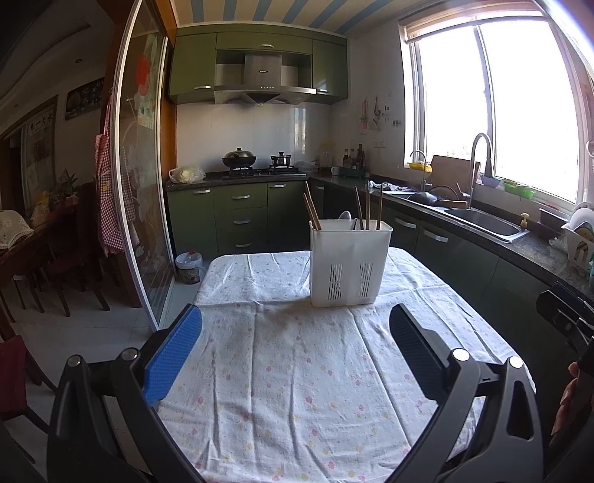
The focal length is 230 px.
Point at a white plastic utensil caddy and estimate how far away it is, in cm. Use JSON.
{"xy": [347, 260], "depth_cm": 38.6}
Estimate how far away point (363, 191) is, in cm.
125.7
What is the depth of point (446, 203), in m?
0.938
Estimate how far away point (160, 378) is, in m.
0.064
